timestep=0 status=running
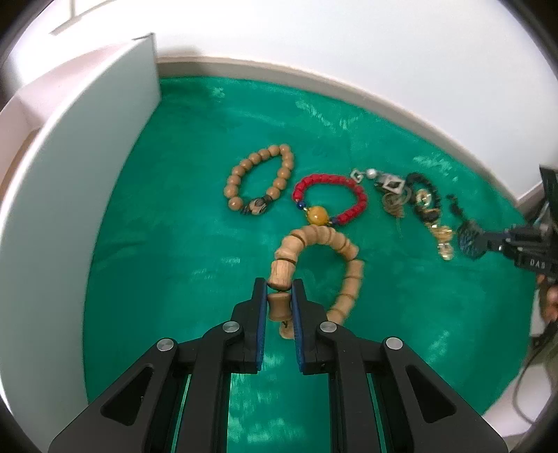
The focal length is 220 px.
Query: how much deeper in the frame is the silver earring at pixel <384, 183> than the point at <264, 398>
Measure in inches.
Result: Roughly 3.1 inches
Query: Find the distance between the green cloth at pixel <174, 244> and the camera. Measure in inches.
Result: Roughly 6.2 inches
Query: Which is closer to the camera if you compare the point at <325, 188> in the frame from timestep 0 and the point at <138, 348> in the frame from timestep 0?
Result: The point at <138, 348> in the frame from timestep 0
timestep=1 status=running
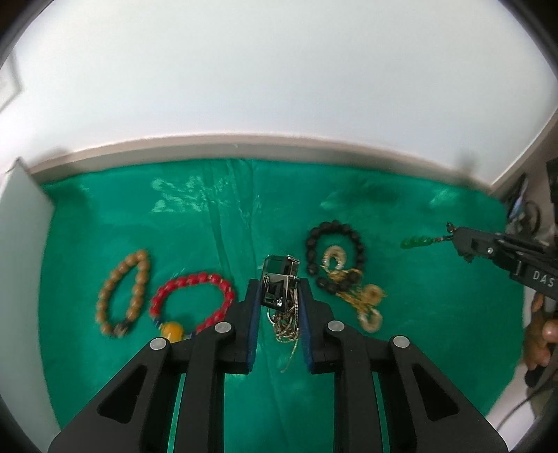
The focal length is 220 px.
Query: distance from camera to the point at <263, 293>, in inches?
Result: Roughly 4.5 inches
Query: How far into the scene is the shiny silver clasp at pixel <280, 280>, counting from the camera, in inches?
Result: Roughly 4.5 inches
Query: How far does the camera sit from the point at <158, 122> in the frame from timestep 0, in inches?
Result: Roughly 7.6 inches
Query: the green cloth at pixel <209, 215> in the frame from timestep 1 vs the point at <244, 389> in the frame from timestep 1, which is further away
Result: The green cloth at pixel <209, 215> in the frame from timestep 1
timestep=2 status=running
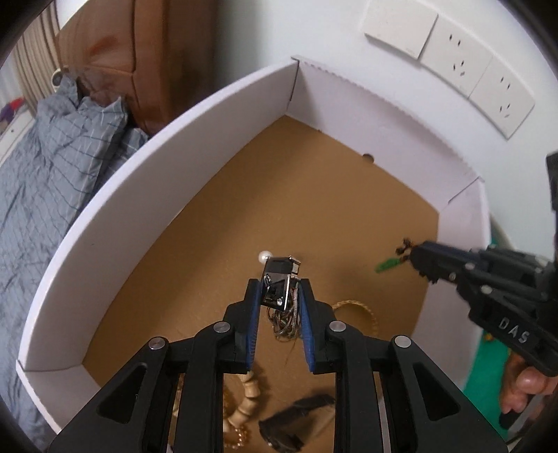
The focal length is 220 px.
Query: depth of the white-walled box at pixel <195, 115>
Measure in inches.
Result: Roughly 6.0 inches
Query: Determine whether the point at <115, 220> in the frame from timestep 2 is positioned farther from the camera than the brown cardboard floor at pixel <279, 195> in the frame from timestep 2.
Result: No
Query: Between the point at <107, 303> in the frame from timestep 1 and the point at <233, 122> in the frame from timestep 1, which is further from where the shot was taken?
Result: The point at <233, 122> in the frame from timestep 1
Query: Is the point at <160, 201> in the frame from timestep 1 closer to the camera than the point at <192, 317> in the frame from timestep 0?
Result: No
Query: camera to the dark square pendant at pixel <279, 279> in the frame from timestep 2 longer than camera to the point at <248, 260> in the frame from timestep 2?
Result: No
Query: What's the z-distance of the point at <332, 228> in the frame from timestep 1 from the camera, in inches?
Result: Roughly 8.3 inches
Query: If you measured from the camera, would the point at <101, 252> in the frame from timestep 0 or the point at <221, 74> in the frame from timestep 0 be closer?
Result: The point at <101, 252> in the frame from timestep 0
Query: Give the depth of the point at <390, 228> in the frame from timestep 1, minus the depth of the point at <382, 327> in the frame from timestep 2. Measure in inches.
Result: 1.3 inches
